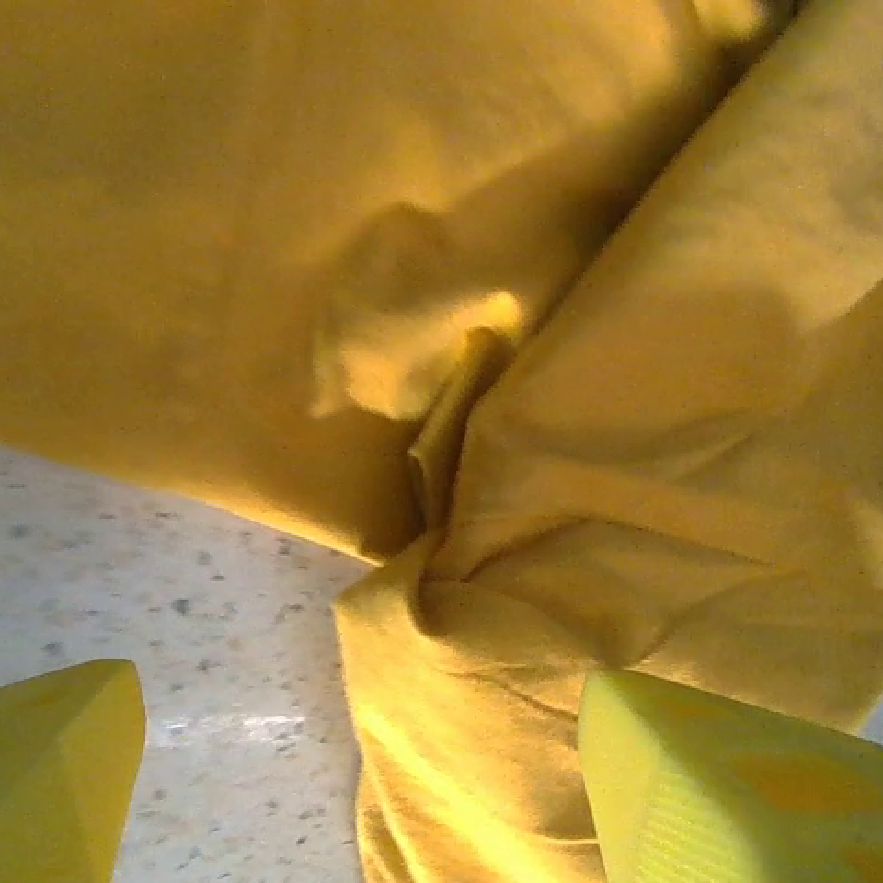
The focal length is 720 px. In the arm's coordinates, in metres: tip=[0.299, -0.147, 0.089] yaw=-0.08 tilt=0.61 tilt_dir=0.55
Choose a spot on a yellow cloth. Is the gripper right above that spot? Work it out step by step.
Yellow cloth: pixel (225, 252)
Going straight down, the gripper lands at: (192, 557)
Error right in the image: about 0.004 m
Error up in the image: about 0.065 m
Image right, in the arm's axes = (cos(yaw), sin(yaw)) = (cos(-0.08), sin(-0.08)) = (0.997, -0.080)
Image up, in the arm's axes = (-sin(yaw), cos(yaw)) = (0.080, 0.997)
Move = error right * image right + error up * image up = 0.004 * (0.997, -0.080) + 0.065 * (0.080, 0.997) = (0.009, 0.064) m
New position = tip + move = (0.299, -0.147) + (0.009, 0.064) = (0.308, -0.083) m
Length of the move = sqrt(0.009^2 + 0.064^2) = 0.065 m
Lined up (within 0.02 m)? 0.065 >= 0.02, so no
